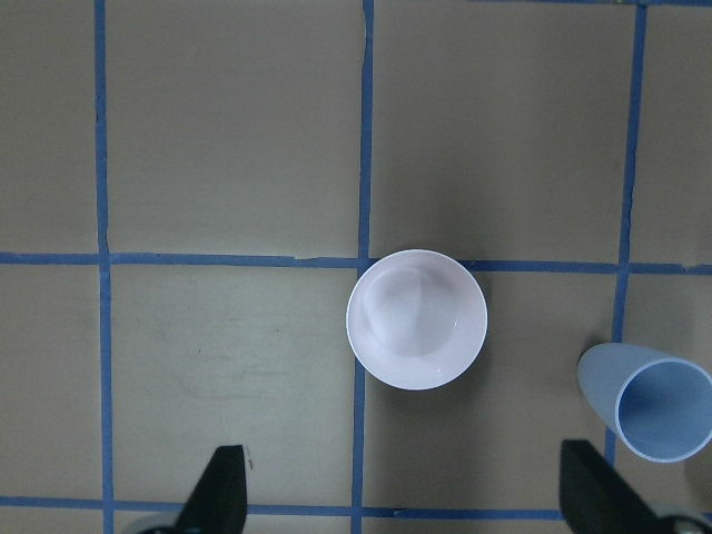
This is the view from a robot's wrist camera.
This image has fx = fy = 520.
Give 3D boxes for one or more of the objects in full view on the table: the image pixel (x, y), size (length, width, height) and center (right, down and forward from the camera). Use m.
white bowl: [416, 319]; [0.117, 0.117, 0.040]; [0.051, 0.044, 0.464] m

